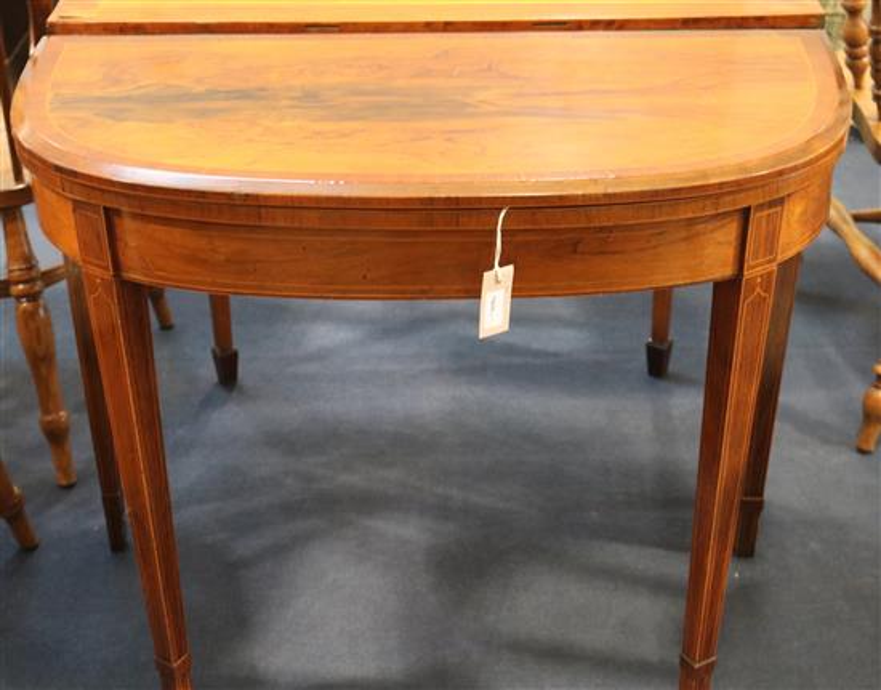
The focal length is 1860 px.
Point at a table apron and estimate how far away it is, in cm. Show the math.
Pixel: (439, 248)
Edges: (61, 248), (817, 229)
Apparent size = sqrt((817 - 61)^2 + (248 - 229)^2) = 756 px
Physical size ≈ 80.1 cm
Depth = focal length * physical size / apparent size = 1860 * 80.1 / 756 = 197.1 cm
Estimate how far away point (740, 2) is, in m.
2.412
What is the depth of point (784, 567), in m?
2.697
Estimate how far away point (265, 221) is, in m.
1.921
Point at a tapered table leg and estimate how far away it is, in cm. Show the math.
Pixel: (768, 407)
Edges: (742, 554), (790, 260)
Apparent size = sqrt((790 - 742)^2 + (554 - 260)^2) = 298 px
Physical size ≈ 40.9 cm
Depth = focal length * physical size / apparent size = 1860 * 40.9 / 298 = 255.3 cm
